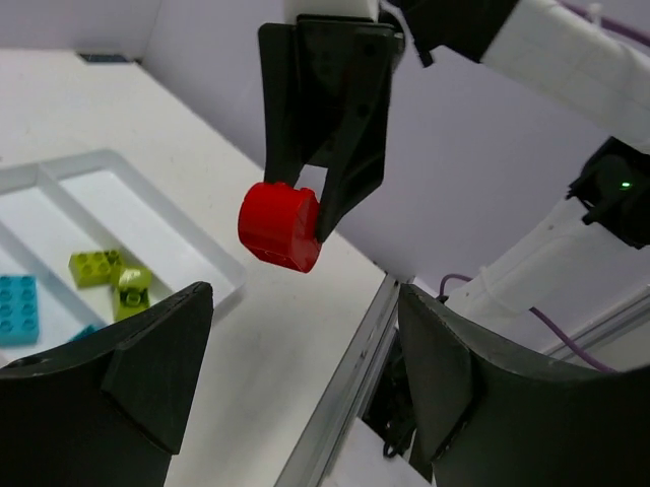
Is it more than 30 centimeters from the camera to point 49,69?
yes
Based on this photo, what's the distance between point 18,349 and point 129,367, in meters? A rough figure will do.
The distance is about 0.34 meters.
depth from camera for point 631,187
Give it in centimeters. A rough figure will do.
Looks like 35 centimeters.
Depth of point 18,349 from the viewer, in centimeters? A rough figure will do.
Its depth is about 34 centimeters.
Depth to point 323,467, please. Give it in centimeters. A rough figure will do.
It's about 43 centimeters away.
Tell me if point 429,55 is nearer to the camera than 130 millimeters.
no
